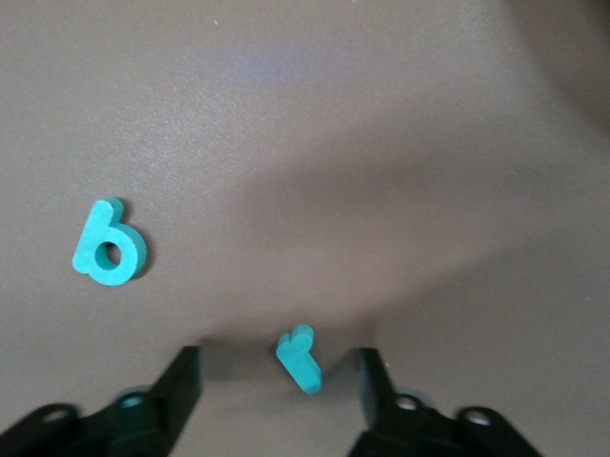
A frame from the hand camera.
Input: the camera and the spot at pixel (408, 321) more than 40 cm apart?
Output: No
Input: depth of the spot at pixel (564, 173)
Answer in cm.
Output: Close to 13.6 cm.
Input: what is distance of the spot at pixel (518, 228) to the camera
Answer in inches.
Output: 5.5 in from the camera.
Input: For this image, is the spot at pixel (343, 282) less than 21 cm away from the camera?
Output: Yes
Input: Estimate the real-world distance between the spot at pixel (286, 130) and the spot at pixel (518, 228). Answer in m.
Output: I get 0.097 m.
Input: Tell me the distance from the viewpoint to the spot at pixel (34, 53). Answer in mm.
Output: It's roughly 139 mm from the lens.
